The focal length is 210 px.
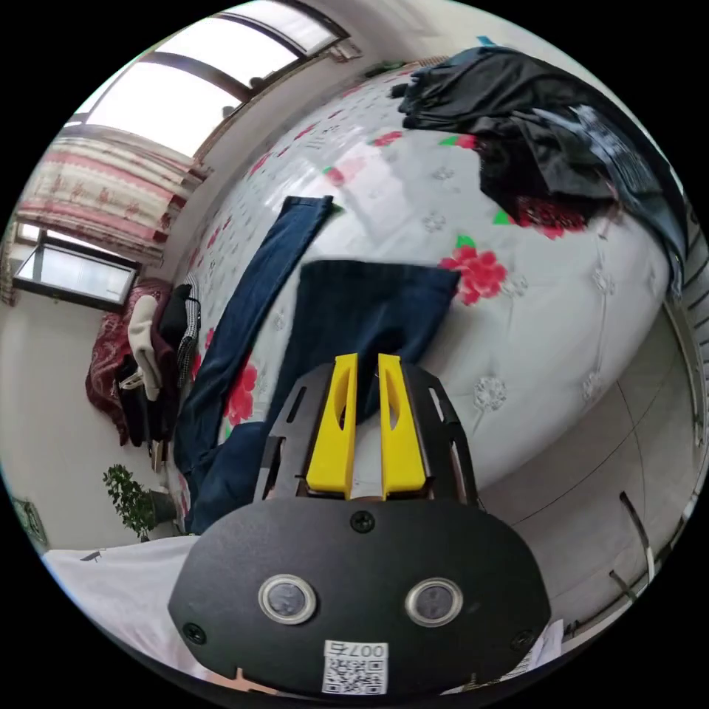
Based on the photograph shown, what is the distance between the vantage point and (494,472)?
16.3 cm

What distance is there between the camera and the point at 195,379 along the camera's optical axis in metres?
0.57

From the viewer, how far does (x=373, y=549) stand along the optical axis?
0.04m

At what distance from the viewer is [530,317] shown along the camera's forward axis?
0.537 ft

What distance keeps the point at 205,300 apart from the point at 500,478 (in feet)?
3.16

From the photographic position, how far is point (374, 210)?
29.1 centimetres

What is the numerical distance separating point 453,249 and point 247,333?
1.365 ft

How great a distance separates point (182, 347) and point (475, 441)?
34.61 inches

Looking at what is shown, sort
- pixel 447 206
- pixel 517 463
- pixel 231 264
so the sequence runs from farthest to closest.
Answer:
pixel 231 264
pixel 447 206
pixel 517 463

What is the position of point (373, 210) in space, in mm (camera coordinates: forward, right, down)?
(292, 27, -255)

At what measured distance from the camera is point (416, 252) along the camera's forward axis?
0.796ft

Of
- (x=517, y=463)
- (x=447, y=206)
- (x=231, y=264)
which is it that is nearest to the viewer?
(x=517, y=463)

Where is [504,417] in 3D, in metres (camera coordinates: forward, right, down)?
(0.168, 0.143, 0.054)

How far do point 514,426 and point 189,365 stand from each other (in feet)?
3.17

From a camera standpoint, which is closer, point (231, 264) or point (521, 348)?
point (521, 348)

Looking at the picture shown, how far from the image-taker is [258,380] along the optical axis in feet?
1.24

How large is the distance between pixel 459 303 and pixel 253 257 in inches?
20.04

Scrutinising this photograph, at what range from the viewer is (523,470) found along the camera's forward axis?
0.15 meters

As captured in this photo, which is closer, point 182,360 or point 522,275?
point 522,275

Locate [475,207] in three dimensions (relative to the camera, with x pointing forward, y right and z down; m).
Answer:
(0.205, 0.158, -0.207)

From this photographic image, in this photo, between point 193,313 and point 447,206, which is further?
point 193,313

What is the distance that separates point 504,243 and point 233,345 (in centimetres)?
54.9

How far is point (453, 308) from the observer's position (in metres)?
0.21
